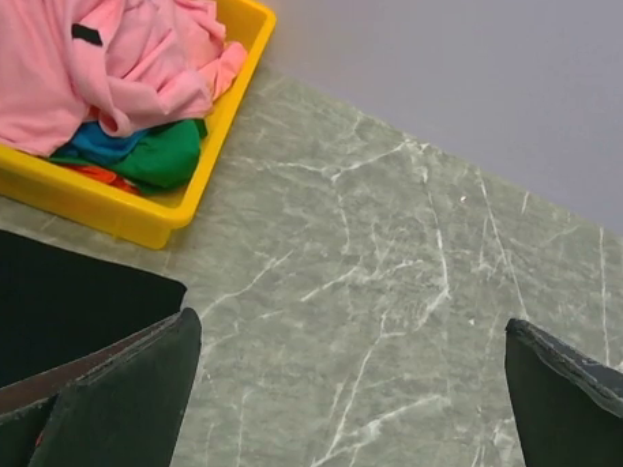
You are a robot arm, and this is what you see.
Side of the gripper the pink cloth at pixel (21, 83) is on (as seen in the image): left
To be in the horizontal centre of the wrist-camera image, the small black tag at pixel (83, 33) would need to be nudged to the right.
